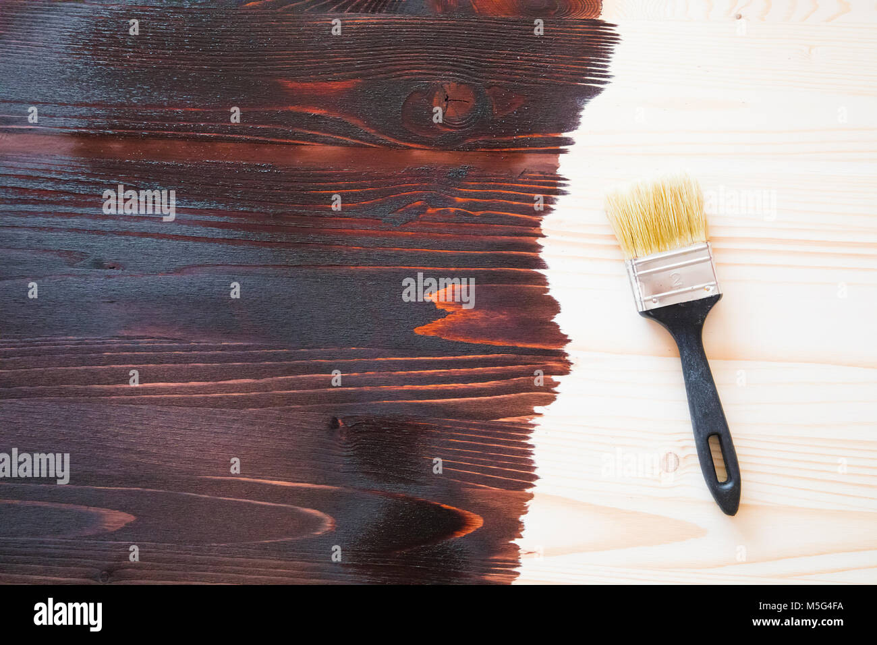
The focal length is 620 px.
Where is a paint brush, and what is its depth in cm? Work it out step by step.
Location: (680, 298)
Edges: (648, 183), (732, 514)
Span in the image = √((732 − 648)² + (514 − 183)²) = 341 px
Physical span ≈ 20.2 cm
Depth = focal length × physical span / span in the image = 620 × 20.2 / 341 = 36.7 cm
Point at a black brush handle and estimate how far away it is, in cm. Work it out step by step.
Location: (701, 394)
Edges: (681, 303), (731, 513)
Span in the image = √((731 − 681)² + (513 − 303)²) = 216 px
Physical span ≈ 12.8 cm
Depth = focal length × physical span / span in the image = 620 × 12.8 / 216 = 36.7 cm
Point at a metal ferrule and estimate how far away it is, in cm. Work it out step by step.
Location: (672, 276)
Edges: (631, 285), (715, 267)
Span in the image = √((715 − 631)² + (285 − 267)²) = 86 px
Physical span ≈ 5.1 cm
Depth = focal length × physical span / span in the image = 620 × 5.1 / 86 = 36.8 cm
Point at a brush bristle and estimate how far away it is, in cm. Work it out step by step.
Location: (658, 215)
Edges: (611, 224), (702, 206)
Span in the image = √((702 − 611)² + (224 − 206)²) = 93 px
Physical span ≈ 5.5 cm
Depth = focal length × physical span / span in the image = 620 × 5.5 / 93 = 36.7 cm
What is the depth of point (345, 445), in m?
0.372
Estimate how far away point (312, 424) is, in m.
0.373
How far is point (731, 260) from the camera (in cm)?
38.3
